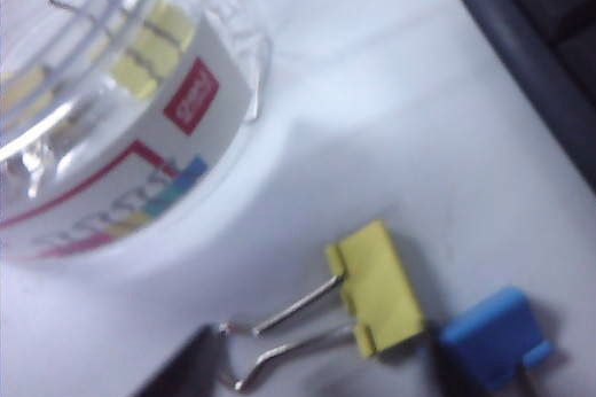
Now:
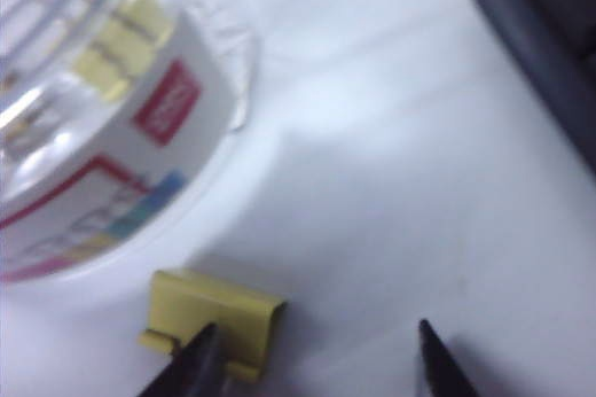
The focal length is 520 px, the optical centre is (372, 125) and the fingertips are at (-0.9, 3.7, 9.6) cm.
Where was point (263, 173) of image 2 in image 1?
[275, 159]
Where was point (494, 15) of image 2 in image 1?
[477, 12]
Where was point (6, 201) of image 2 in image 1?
[54, 185]
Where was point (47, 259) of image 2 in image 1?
[91, 235]
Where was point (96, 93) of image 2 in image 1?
[130, 93]
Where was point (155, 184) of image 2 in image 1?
[182, 168]
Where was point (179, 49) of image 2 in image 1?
[201, 50]
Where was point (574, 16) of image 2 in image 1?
[546, 8]
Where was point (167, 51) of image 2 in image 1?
[191, 52]
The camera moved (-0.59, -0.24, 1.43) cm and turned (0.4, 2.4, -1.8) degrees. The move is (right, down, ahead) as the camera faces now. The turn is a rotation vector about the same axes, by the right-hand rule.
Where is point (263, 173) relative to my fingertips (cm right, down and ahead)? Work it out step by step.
Same point in image 1: (275, 159)
Lens distortion: small, but the parallax is too slight for a reliable depth
Estimated depth ≈ 12.2 cm
Right of the camera = (x - centre x) * depth / focal length = (263 - 372) * 12.2 / 520 = -2.6 cm
Down from the camera = (y - centre y) * depth / focal length = (173 - 125) * 12.2 / 520 = 1.1 cm
Offset = (right, down, depth) - fingertips = (-2.6, 1.1, 12.2) - (-0.9, 3.7, 9.6) = (-1.7, -2.6, 2.6) cm
Would closing now pinch that exact spot? no
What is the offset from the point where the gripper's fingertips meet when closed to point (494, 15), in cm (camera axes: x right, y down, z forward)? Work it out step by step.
Same point in image 1: (477, 12)
Lens distortion: small
Corrected for the turn = (477, 12) rotated by (-0.4, -2.4, 1.8) degrees = (458, 20)
Parallax in x = 458 - 494 = -36 px
Pixels from centre = 458 - 372 = 86 px
Depth = (focal length * move right - pixels from centre * move ahead) / parallax = (520 * (-0.59) - 86 * 1.43) / (-36) = (-306.8 - 122.98) / (-36) = -429.78 / (-36) = 11.9 cm
Right of the camera = (x - centre x) * depth / focal length = (494 - 372) * 11.9 / 520 = 2.8 cm
Down from the camera = (y - centre y) * depth / focal length = (15 - 125) * 11.9 / 520 = -2.5 cm
Offset = (right, down, depth) - fingertips = (2.8, -2.5, 11.9) - (-0.9, 3.7, 9.6) = (3.7, -6.2, 2.3) cm
Would closing now pinch that exact spot? no
